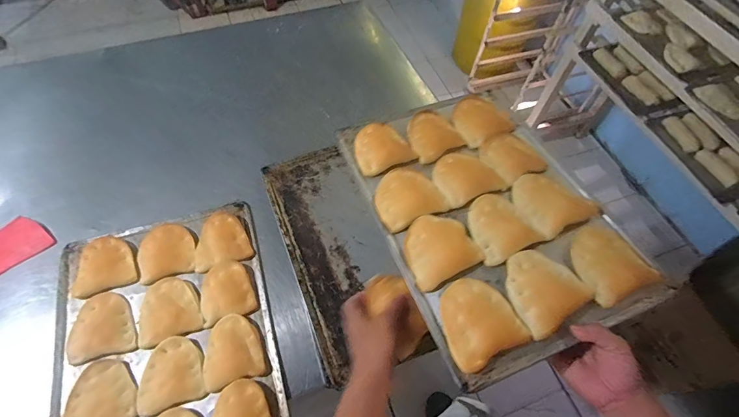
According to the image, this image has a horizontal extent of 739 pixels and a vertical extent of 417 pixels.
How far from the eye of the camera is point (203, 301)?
631mm

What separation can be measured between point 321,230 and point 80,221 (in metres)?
0.46

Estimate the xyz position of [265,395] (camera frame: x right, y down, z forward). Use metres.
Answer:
(-0.156, 0.279, 0.555)

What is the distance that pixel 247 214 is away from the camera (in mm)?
725

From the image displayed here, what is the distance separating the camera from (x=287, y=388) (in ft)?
1.89

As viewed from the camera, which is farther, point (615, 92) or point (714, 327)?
point (615, 92)

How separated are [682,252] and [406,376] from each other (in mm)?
1519

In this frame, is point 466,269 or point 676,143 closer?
point 466,269

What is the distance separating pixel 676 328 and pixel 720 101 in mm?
700

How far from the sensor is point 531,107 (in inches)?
68.37

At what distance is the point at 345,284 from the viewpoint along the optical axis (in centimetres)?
66.1

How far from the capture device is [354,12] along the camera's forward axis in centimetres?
107.0

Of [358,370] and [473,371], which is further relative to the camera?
[358,370]

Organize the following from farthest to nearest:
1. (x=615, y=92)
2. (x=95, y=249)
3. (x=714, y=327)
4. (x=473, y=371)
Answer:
(x=615, y=92) > (x=714, y=327) > (x=95, y=249) > (x=473, y=371)

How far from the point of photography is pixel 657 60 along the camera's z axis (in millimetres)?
1151

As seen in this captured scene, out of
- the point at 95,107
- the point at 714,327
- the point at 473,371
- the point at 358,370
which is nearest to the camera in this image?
the point at 473,371

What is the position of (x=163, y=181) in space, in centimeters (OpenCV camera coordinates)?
(-42.9, -5.6, 77.4)

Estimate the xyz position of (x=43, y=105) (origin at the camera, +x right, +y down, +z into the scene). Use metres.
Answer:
(-0.735, -0.231, 0.837)

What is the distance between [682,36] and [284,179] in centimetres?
132.0

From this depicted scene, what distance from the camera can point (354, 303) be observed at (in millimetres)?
547

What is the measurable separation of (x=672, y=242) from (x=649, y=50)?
0.98 m

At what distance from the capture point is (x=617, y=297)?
0.47 meters

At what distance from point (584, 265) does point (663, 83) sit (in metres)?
1.04
